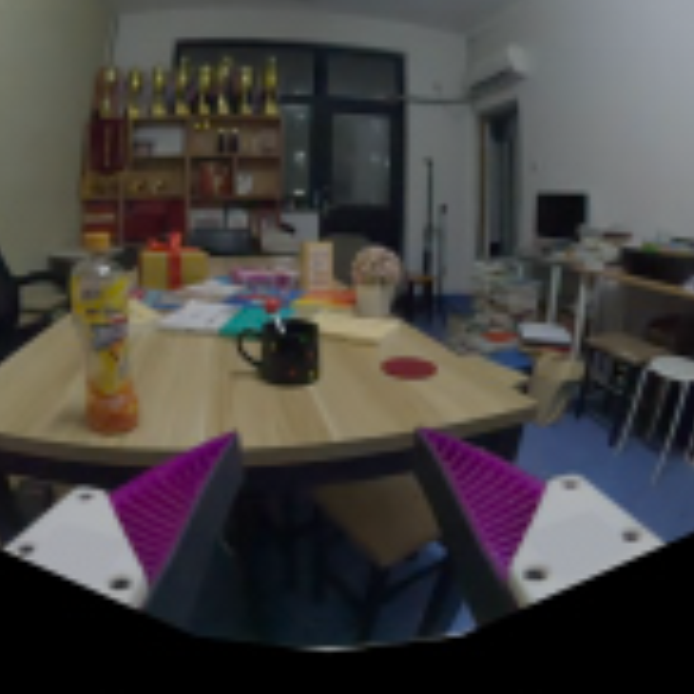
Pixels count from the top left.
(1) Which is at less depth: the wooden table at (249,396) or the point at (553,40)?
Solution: wooden table at (249,396)
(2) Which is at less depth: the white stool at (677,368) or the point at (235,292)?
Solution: point at (235,292)
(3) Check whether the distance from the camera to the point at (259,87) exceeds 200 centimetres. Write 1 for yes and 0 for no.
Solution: 1
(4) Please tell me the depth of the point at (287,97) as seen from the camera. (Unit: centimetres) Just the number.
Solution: 331.9
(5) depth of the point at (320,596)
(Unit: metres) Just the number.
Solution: 1.021
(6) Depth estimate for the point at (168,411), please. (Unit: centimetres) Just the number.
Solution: 48.2
